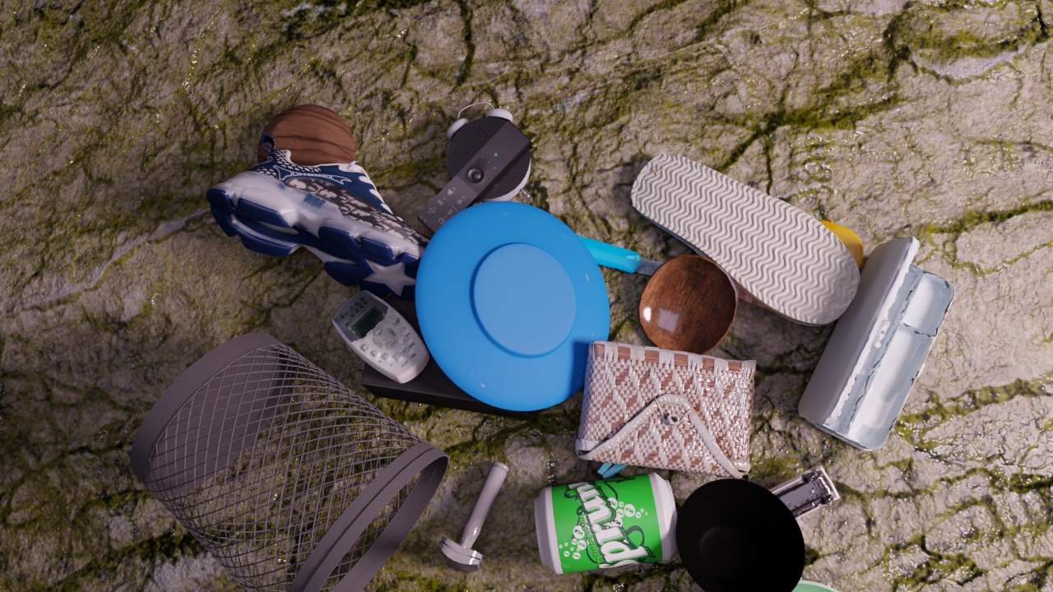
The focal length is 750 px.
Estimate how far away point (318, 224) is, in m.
0.766
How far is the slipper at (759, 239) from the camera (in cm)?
82.2
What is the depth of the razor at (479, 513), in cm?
80.5
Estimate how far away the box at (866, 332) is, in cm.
77.3
